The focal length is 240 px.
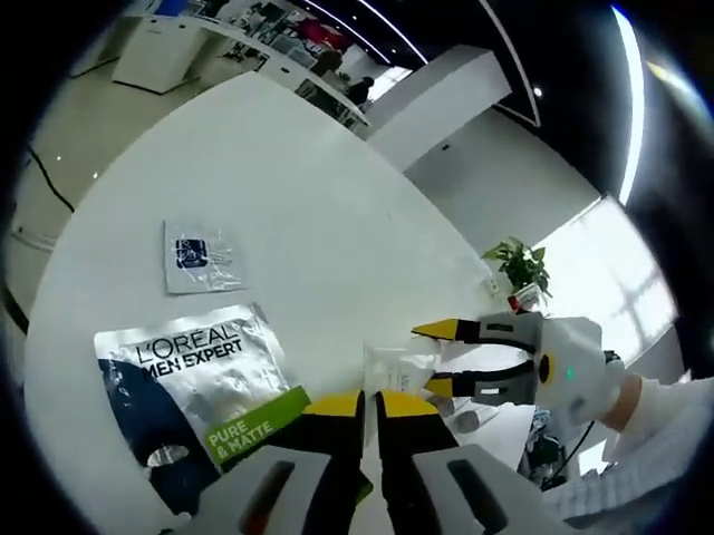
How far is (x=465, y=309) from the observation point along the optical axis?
555 millimetres

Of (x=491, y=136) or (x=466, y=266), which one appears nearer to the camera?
(x=466, y=266)

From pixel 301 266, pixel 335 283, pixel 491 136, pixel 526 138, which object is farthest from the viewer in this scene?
pixel 491 136

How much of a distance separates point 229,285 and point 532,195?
9.876 feet

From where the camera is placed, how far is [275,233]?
207mm

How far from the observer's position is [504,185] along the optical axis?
2.389 metres

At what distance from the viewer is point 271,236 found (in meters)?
0.201

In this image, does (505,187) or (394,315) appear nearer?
(394,315)

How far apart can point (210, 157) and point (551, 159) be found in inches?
132.18

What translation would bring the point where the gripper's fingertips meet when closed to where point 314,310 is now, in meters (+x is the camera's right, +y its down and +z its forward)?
(-0.042, -0.027, 0.071)

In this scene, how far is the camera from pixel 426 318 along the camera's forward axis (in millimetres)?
351

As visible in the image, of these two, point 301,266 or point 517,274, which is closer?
point 301,266

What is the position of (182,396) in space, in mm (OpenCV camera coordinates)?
(-95, 59, 83)

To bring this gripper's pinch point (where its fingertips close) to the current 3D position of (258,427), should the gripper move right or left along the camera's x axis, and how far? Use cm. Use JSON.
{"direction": "left", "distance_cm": 5.9}

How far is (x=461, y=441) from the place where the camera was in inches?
9.43

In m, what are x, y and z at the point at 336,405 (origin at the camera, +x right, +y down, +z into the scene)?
(-0.013, 0.053, 0.092)

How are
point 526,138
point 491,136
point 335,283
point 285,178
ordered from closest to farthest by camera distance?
point 335,283 < point 285,178 < point 526,138 < point 491,136

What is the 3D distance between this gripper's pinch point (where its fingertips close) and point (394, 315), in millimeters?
165

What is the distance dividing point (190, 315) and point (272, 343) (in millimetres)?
60

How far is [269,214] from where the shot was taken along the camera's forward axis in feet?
0.704

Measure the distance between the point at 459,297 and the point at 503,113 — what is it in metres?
3.799

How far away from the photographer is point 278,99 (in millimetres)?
441

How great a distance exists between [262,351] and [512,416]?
617 mm

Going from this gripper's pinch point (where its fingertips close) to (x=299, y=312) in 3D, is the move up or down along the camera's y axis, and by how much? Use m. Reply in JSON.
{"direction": "up", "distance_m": 0.026}

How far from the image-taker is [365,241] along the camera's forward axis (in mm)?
337

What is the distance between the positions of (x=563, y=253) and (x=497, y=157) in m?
1.572

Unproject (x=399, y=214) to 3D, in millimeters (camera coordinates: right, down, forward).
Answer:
(80, -165, 558)
